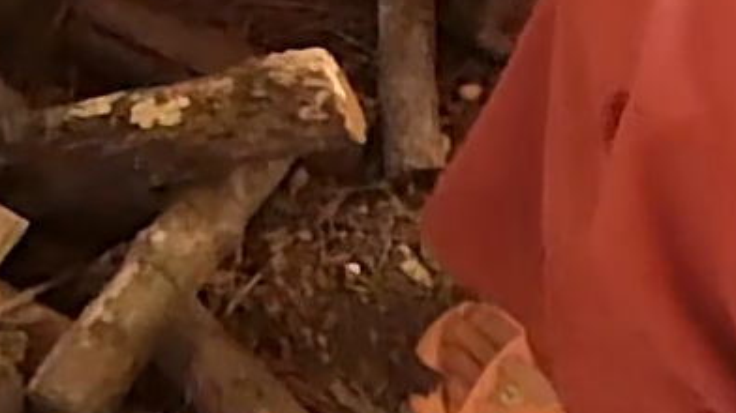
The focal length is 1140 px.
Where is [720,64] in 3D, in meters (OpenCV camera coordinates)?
(0.110, -0.044, 0.349)

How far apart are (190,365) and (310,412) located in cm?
8.5

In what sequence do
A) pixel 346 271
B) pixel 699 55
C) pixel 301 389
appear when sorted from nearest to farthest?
pixel 699 55 → pixel 301 389 → pixel 346 271

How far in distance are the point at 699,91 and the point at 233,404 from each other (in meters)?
0.46

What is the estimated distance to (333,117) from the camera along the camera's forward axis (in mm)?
683

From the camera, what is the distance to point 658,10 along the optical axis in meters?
0.36

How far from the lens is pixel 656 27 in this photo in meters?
0.36

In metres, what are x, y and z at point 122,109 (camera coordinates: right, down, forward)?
(-0.153, -0.061, 0.730)

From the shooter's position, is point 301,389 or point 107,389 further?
point 301,389

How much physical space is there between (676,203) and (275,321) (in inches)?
18.46

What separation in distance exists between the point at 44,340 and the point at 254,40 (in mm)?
340

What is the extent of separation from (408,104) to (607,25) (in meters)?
0.49

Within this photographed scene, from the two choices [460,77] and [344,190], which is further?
[460,77]

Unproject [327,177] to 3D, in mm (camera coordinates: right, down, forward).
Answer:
(-31, -23, 898)

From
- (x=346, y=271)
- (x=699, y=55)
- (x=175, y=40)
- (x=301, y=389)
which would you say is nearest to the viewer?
(x=699, y=55)

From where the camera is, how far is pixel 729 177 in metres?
0.36

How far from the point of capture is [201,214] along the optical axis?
739 millimetres

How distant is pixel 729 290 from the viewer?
37.7 cm

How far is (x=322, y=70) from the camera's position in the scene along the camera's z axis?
27.07 inches

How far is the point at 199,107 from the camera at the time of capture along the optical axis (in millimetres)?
708

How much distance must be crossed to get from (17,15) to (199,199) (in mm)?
341

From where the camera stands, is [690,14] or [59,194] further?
[59,194]

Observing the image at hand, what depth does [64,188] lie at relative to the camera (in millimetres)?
780
